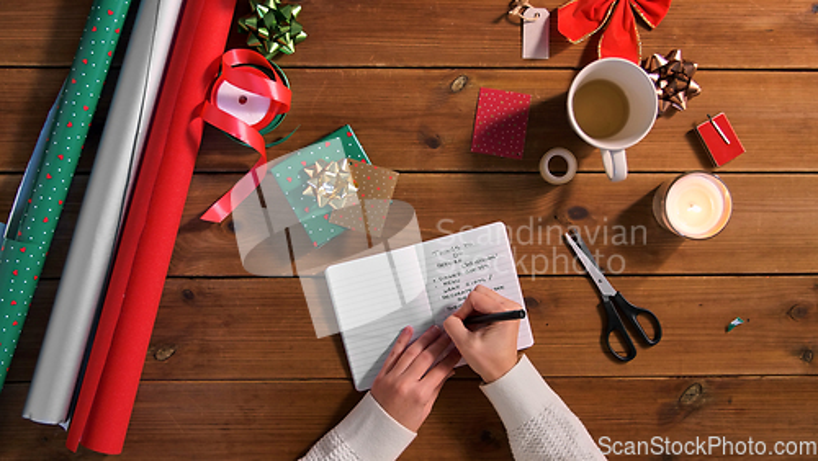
Would the lit candle near (692, 205) go between two walls 13 centimeters apart? Format: JSON -> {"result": true}
If I drew a straight line from the white mug near (633, 115) to the green gift box near (300, 180), how long would it be? Measure in cm. Format: JSON -> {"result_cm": 33.2}
Quick one: is the red ribbon near (238, 128) under 20 centimeters wide? Format: JSON -> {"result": true}
Is the white mug's width under 5 centimeters? Format: JSON -> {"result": false}
how long is the open notebook actually, not in the image
Measure in cm. Format: JSON -> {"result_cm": 19.1}
Width across the green gift box near (300, 180), please. Measure in cm. Format: JSON -> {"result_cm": 10.1}
how long the scissors is? Measure in cm. Format: JSON -> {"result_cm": 14.2}
